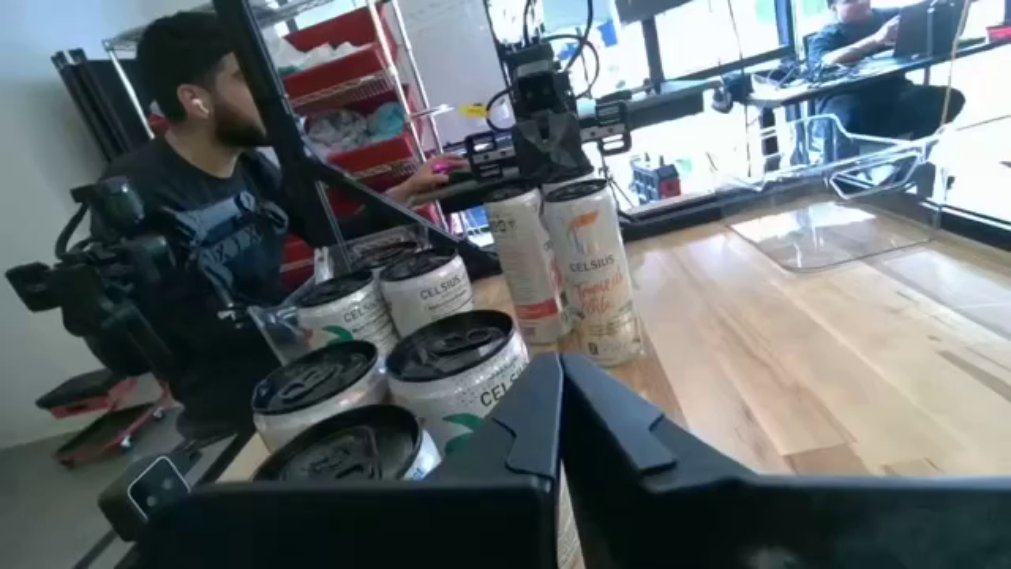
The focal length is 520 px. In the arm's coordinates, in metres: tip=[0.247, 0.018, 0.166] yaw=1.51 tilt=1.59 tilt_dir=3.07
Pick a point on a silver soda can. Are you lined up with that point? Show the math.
Silver soda can: at (525, 250)
Spot straight below the gripper: below the picture
Gap right in the picture ~ -0.021 m
Gap up in the picture ~ 0.376 m
Picture right, in the arm's axes = (cos(yaw), sin(yaw)) = (cos(1.51), sin(1.51)) = (0.061, 0.998)
Picture up, in the arm's axes = (-sin(yaw), cos(yaw)) = (-0.998, 0.061)
Move = gap right * picture right + gap up * picture up = -0.021 * (0.061, 0.998) + 0.376 * (-0.998, 0.061) = (-0.377, 0.002) m
Target = tip + move = (0.247, 0.018) + (-0.377, 0.002) = (-0.130, 0.020) m
Distance to move = sqrt((-0.377)**2 + 0.002**2) = 0.377 m
Lined up (within 0.02 m)? 0.377 >= 0.02, so no
